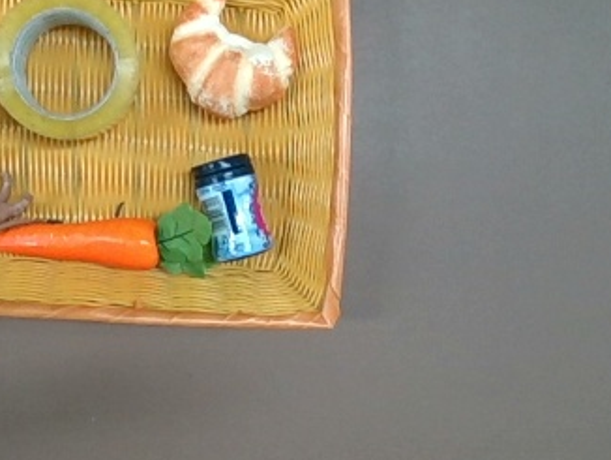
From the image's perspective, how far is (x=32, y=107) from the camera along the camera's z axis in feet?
1.786

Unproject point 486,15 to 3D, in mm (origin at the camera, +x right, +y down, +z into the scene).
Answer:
(146, -175, 634)

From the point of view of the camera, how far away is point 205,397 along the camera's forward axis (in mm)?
611

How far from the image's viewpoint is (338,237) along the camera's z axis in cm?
56.3

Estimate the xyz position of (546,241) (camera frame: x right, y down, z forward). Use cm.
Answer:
(20.2, 1.0, 65.5)

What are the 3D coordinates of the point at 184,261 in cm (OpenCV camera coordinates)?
(-9.6, 2.5, 56.7)

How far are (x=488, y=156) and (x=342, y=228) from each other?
0.525ft

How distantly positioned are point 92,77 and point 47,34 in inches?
1.96

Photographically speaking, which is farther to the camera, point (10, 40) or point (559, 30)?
point (559, 30)

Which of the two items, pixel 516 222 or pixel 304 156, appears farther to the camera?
pixel 516 222

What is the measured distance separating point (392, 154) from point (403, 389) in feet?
0.660

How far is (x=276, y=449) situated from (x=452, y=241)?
0.766 feet

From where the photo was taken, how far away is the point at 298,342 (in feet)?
2.044

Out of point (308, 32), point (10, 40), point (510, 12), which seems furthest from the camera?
point (510, 12)

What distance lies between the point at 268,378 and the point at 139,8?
326 millimetres

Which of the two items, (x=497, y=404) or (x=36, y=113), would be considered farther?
(x=497, y=404)

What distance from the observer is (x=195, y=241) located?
0.556m

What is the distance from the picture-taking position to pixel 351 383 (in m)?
0.633

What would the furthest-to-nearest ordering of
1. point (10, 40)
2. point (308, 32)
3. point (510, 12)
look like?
point (510, 12) > point (308, 32) > point (10, 40)

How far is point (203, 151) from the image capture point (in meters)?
0.600

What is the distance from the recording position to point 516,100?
643mm

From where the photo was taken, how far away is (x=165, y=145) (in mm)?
595

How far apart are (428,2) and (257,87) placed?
6.62 inches
